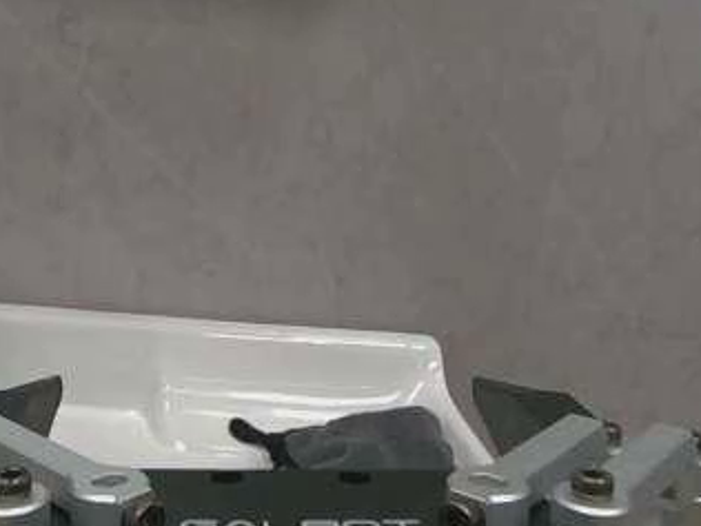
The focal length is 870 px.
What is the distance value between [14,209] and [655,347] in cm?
49.2

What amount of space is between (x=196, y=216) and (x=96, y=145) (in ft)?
0.285

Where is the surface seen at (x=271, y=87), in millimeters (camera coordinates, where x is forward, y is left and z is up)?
(593, 55, 122)

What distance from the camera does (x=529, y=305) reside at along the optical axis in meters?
0.679

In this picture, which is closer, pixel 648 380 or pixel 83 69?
pixel 83 69

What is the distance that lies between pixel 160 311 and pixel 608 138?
34.8 centimetres

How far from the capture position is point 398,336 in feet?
2.173

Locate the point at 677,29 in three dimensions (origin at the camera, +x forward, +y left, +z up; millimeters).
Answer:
(633, -228, 165)

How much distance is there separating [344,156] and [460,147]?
8.3cm

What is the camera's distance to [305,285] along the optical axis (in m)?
0.644

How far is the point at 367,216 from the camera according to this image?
636mm

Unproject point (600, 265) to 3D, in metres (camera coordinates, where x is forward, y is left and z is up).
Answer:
(0.679, -0.183, 0.000)

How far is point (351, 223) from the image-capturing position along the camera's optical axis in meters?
0.636

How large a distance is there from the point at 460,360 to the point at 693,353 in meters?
0.181

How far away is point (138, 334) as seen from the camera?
2.001 feet

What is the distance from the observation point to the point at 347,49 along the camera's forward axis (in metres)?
0.595

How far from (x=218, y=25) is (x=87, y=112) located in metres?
0.108

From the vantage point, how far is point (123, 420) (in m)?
0.612

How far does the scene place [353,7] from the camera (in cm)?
58.6
